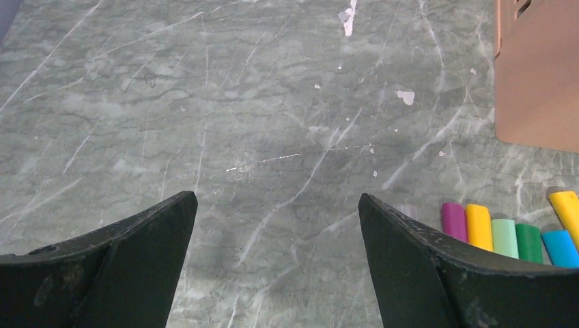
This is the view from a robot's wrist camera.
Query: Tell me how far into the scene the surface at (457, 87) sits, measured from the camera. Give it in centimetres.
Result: That's 20.7 centimetres.
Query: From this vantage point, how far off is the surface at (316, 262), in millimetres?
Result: About 177 millimetres from the camera.
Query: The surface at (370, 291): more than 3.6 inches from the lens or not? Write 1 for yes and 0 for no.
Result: 1
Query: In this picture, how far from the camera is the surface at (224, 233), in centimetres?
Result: 18.5 centimetres or so.
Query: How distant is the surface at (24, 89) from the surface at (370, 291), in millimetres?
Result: I get 289 millimetres.
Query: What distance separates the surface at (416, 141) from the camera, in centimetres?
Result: Estimated at 19.7 centimetres.
